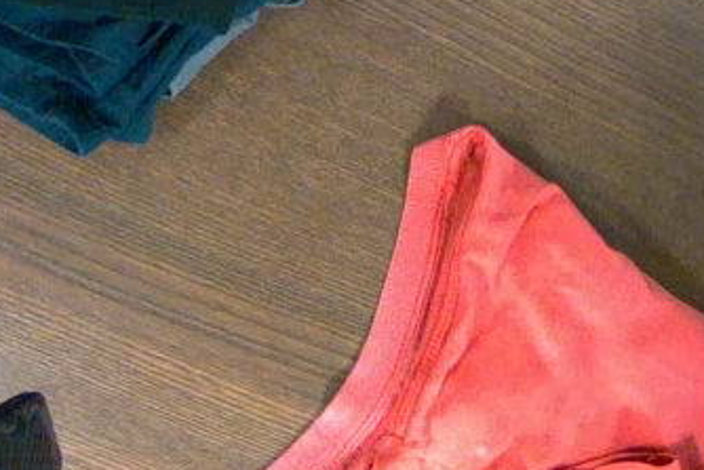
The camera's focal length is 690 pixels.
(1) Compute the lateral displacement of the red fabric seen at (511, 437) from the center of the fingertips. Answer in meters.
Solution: Approximately 0.052 m right.
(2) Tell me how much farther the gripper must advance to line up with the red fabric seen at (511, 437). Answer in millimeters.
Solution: 151 mm from the fingertips.
